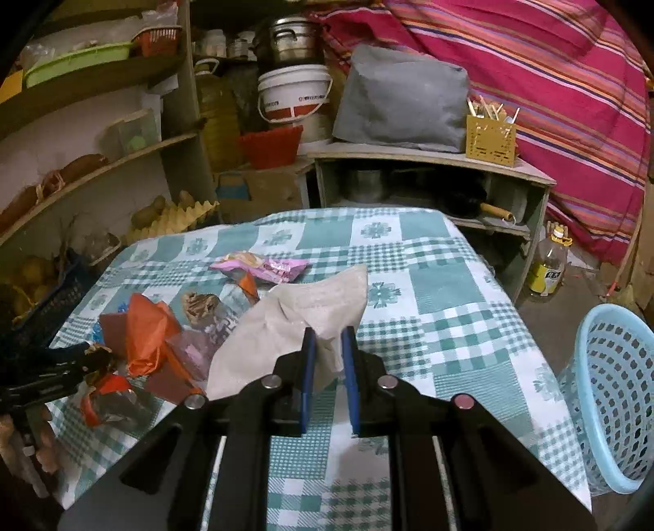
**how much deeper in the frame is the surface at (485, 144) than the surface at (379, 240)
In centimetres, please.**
17.5 cm

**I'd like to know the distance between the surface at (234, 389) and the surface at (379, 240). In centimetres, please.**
31.2 cm

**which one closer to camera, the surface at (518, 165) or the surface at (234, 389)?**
The surface at (234, 389)

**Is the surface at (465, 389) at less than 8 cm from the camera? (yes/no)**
No

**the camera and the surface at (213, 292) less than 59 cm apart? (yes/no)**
Yes

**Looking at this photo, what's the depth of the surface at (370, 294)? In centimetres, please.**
28.0 cm

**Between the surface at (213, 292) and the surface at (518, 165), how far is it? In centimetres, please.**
88.3 cm

